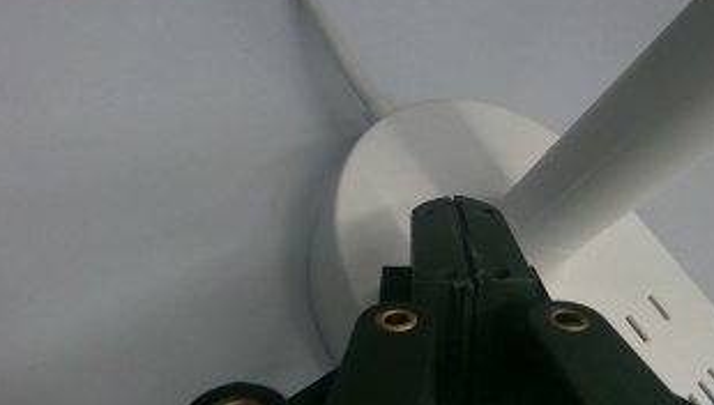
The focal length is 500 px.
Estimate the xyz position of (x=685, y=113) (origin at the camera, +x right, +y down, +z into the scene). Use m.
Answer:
(0.055, -0.015, 0.078)

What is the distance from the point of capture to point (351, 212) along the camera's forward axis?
4.87 inches

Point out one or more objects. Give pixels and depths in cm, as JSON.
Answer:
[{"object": "pole", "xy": [699, 79], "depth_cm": 7.4}]

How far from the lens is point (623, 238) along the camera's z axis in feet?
0.473

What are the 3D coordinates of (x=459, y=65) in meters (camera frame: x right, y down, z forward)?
(0.045, -0.060, 0.217)

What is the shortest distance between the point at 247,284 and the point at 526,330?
0.088m

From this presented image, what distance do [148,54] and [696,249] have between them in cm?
22.4

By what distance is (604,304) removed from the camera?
0.128 m

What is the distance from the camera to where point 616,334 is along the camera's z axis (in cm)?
6.4

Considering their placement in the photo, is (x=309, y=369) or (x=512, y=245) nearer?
(x=512, y=245)

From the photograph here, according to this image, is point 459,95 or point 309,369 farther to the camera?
point 459,95

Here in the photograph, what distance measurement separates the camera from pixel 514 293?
0.073 meters

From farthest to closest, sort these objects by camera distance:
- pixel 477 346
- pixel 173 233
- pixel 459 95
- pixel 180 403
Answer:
pixel 459 95
pixel 173 233
pixel 180 403
pixel 477 346

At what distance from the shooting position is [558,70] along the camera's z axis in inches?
9.35

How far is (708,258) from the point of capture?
19.7cm

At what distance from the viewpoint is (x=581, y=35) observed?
26.2 centimetres

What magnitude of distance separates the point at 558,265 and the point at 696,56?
0.067 metres

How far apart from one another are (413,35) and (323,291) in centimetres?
13.5
